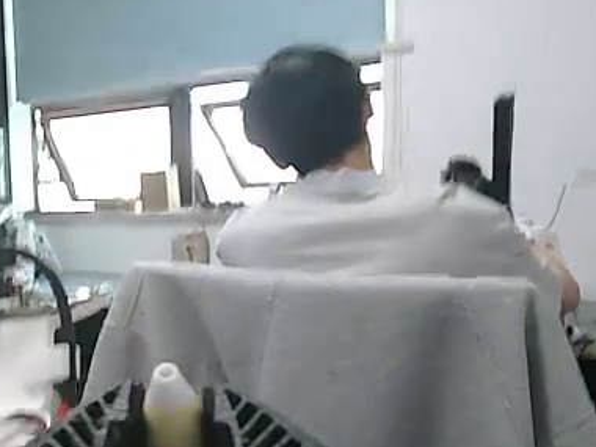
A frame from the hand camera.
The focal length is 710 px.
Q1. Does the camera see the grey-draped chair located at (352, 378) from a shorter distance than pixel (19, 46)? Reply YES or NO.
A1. YES.

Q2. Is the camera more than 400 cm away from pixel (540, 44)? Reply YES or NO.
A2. NO.

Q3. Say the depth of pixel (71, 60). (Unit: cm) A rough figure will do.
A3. It's about 265 cm away.

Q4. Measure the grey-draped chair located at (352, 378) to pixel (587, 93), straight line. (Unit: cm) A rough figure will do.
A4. Best guess: 139 cm.

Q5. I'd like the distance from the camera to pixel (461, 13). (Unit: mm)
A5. Close to 1966 mm.

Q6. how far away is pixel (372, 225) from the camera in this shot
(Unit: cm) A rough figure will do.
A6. I'd estimate 75 cm.

